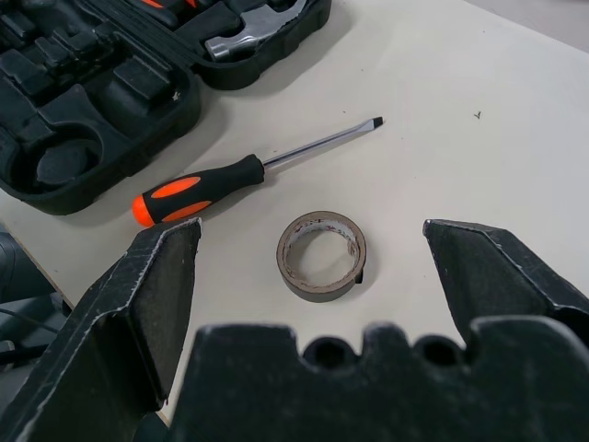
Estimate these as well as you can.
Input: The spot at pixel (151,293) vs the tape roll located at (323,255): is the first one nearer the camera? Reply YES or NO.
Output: YES.
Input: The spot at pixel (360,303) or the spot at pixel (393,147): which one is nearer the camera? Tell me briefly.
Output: The closer one is the spot at pixel (360,303).
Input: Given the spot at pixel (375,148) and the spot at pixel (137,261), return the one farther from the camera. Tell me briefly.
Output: I'd go with the spot at pixel (375,148).
